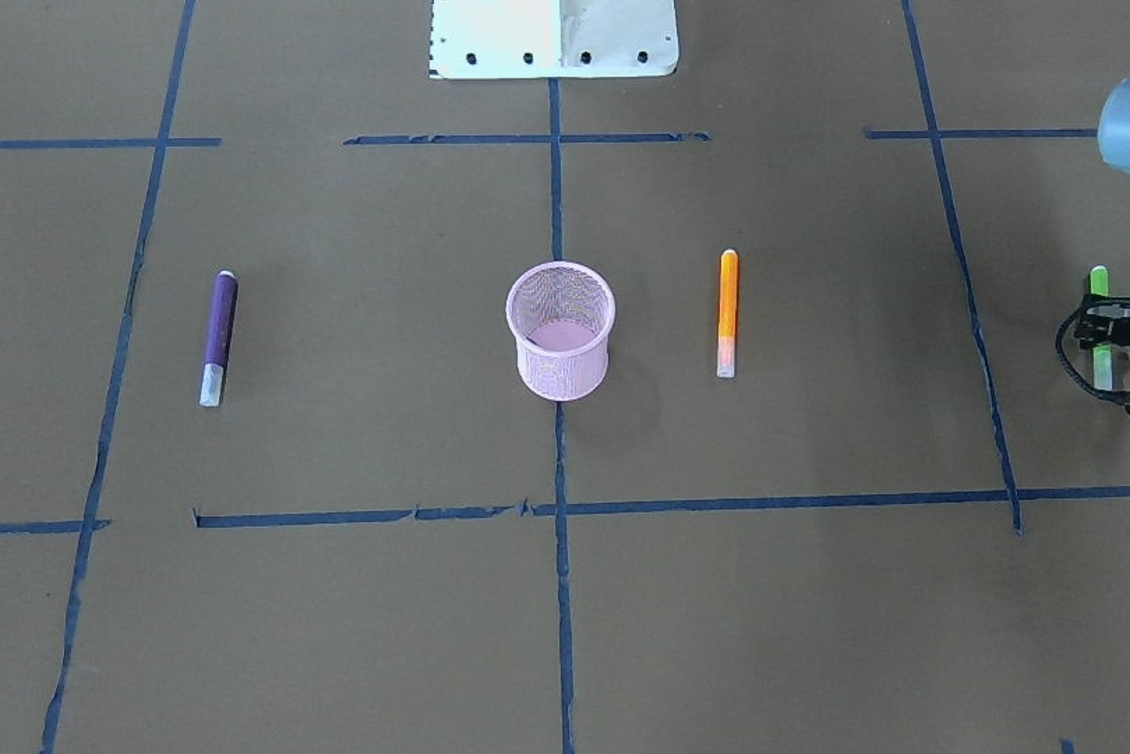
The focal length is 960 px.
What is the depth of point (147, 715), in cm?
75.3
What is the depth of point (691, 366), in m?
0.895
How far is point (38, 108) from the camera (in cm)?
98.1
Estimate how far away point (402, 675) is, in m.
0.774
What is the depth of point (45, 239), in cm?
92.2
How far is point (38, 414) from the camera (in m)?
0.848
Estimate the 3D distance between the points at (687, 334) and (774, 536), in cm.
20.7
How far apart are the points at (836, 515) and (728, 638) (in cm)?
14.6
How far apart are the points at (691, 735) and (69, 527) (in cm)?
54.6
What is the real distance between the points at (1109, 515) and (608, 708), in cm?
47.0
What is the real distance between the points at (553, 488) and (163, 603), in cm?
33.0
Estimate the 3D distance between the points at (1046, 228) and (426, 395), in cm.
63.8
